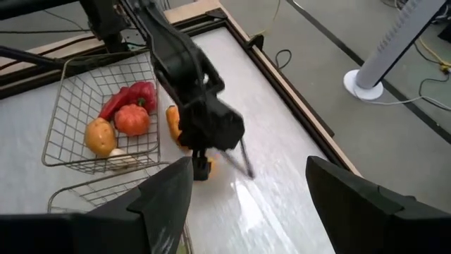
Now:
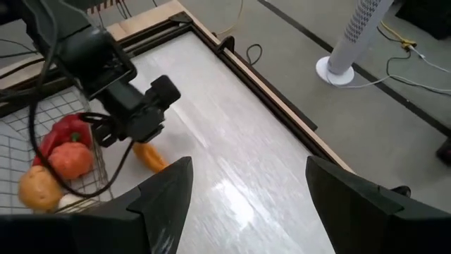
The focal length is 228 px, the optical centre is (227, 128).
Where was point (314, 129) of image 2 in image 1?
[332, 135]
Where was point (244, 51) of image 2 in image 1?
[274, 55]
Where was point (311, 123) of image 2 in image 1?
[329, 129]
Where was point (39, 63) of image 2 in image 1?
[89, 40]
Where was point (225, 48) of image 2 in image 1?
[253, 45]
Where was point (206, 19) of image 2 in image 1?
[240, 20]
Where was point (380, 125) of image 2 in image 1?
[404, 146]
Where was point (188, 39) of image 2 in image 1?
[221, 33]
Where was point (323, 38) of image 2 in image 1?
[356, 51]
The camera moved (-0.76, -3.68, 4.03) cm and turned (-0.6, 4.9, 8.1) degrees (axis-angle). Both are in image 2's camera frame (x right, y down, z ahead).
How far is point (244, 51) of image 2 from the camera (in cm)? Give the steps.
Match in image 1: (274, 55)
Lens distortion: small
Without the rotation = (274, 55) rotated by (0.6, -4.9, -8.1) degrees = (243, 49)
Parallax in y = 49 − 51 = -2 px, too small to triangulate
Estimated depth ≈ 203.0 cm
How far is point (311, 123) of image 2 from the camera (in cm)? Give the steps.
Match in image 1: (329, 129)
Lens distortion: small
Without the rotation = (329, 129) rotated by (0.6, -4.9, -8.1) degrees = (305, 114)
Parallax in y = 114 − 123 = -9 px, too small to triangulate
Estimated depth ≈ 93.6 cm
